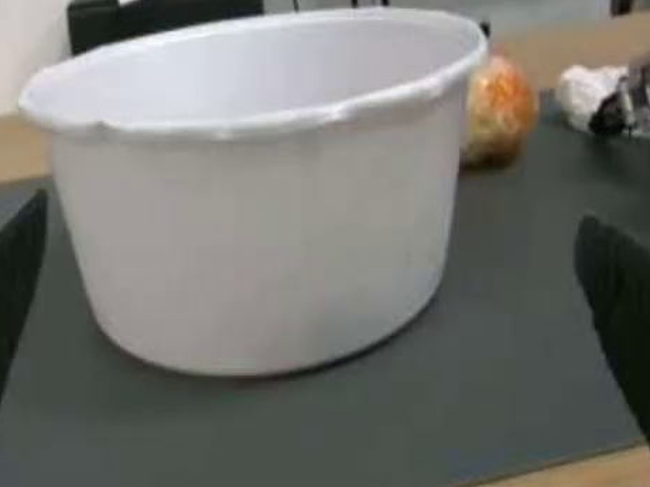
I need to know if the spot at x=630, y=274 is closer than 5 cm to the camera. Nope
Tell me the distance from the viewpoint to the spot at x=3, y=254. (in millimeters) 108 mm
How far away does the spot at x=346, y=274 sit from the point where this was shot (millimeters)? 291 mm
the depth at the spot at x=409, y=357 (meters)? 0.315 m
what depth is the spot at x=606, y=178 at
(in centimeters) 47.2 cm
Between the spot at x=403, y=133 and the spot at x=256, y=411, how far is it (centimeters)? 10.5 cm
